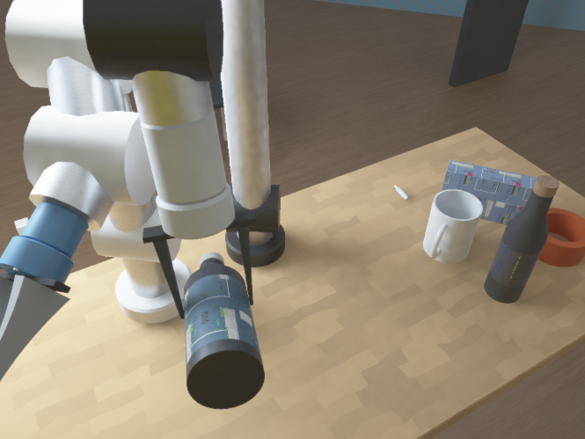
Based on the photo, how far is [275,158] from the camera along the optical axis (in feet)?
8.737

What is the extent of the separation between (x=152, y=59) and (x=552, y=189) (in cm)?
57.0

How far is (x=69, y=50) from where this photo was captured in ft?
1.704

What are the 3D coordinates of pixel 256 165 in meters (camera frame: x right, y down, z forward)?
(-0.055, -0.081, 0.796)

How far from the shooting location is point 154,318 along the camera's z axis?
81.6 centimetres

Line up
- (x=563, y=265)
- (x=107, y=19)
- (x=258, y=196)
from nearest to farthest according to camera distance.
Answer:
(x=107, y=19) → (x=258, y=196) → (x=563, y=265)

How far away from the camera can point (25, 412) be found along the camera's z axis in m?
0.716

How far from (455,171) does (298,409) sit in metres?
0.525

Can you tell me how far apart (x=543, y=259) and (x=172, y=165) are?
741 mm

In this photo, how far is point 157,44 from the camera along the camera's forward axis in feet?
1.259

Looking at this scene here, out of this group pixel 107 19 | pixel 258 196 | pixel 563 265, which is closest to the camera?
pixel 107 19

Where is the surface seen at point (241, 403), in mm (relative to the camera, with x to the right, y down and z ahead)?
(-47, 169, 476)

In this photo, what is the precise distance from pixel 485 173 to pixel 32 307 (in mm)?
794

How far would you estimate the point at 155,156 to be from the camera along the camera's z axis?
44.1 centimetres

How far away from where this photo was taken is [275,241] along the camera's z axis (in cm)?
91.8

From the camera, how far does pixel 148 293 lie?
81.5 centimetres

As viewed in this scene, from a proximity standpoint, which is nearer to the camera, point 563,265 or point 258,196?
point 258,196

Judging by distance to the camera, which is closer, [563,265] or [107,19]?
[107,19]

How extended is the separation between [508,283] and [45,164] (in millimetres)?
685

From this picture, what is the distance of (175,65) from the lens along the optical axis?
396mm

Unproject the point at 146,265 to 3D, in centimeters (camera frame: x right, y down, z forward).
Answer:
(-21.7, 6.8, 77.3)

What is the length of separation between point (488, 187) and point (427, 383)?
15.81 inches

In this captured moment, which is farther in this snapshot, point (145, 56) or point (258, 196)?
point (258, 196)
